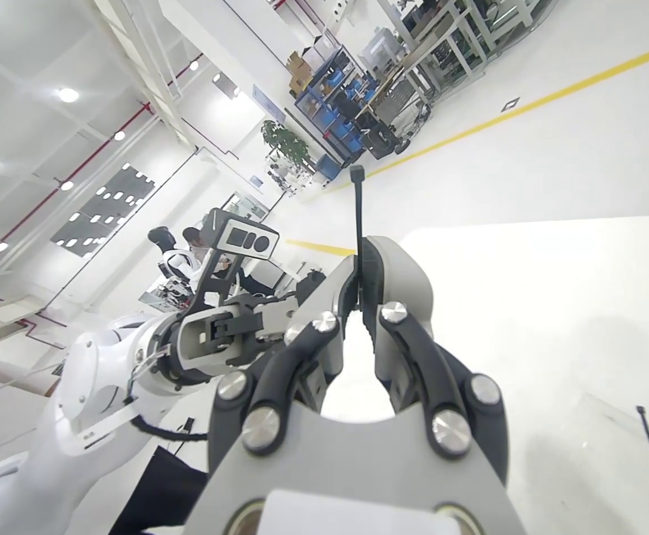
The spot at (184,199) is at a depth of 7.45 m.
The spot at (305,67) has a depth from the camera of 4.55 m.
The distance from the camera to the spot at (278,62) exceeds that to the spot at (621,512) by 4.59 m.
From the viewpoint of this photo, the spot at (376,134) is 3.67 m away.
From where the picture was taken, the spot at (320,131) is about 5.20 m away.
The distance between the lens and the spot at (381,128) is 3.57 m.
